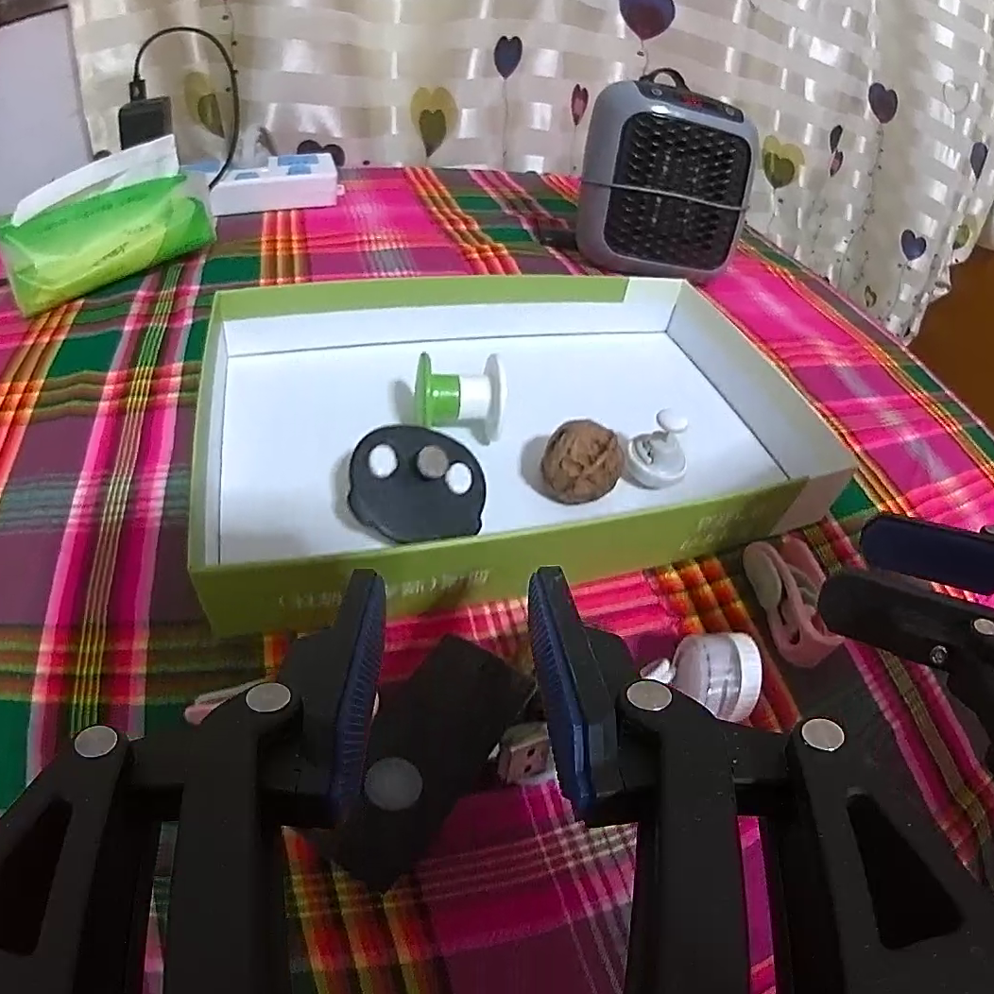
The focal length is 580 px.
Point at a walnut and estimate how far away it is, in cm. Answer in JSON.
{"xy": [585, 456], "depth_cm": 19.7}
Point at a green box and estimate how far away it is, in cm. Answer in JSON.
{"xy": [610, 316], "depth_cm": 29.7}
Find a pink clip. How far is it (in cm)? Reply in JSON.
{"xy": [784, 576], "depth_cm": 17.3}
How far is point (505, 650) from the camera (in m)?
0.165
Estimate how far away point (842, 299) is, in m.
0.438
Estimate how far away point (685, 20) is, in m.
0.483
